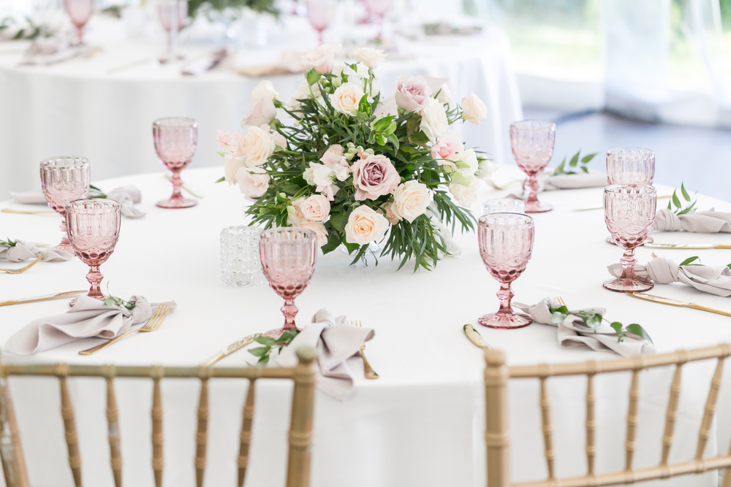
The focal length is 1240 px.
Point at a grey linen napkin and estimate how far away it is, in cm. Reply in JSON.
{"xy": [585, 333], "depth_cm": 171.1}
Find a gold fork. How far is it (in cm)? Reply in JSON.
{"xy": [146, 328], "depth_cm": 178.8}
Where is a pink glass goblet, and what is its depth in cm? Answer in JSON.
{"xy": [505, 261], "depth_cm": 178.0}
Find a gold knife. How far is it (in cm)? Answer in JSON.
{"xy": [230, 349], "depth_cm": 171.2}
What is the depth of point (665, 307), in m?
1.841
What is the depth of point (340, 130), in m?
1.914
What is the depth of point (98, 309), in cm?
177.4
